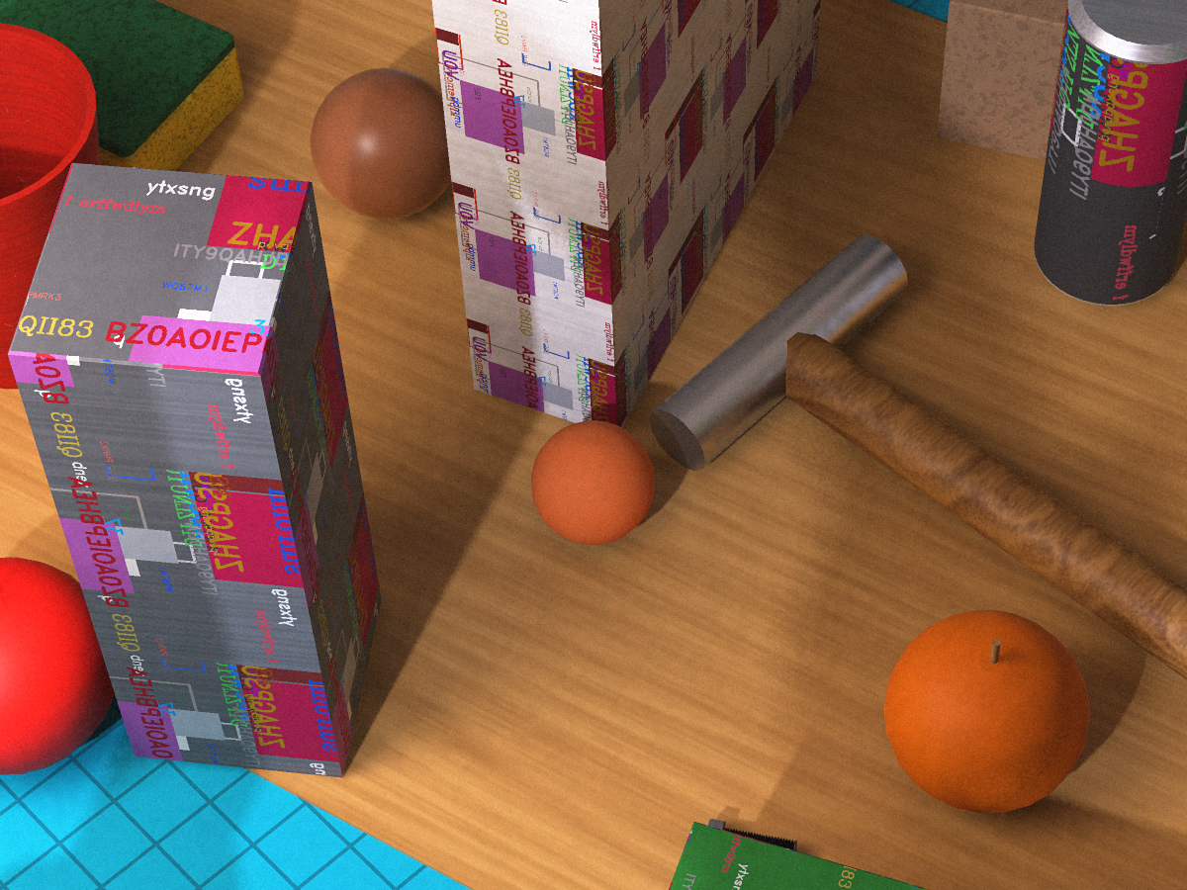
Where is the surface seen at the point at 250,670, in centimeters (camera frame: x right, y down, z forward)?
(-10.7, 7.1, 88.5)

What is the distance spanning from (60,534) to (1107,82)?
0.395 m

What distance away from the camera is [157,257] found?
0.788 metres

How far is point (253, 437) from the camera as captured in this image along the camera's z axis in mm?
785

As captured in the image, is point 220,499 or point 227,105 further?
point 227,105

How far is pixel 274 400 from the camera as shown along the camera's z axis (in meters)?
0.781

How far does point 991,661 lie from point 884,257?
0.202 metres

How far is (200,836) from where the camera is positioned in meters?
0.923

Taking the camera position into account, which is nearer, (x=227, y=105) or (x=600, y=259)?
(x=600, y=259)

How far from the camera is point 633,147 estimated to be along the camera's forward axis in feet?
3.023

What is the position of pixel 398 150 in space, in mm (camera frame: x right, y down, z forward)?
(-72, -108, 1039)

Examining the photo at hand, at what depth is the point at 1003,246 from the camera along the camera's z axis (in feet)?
3.485

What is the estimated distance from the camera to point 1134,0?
37.39 inches

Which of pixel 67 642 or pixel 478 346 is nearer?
pixel 67 642

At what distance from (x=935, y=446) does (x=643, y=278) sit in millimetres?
116

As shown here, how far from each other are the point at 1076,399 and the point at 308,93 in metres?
0.330

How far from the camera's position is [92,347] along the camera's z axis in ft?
2.524
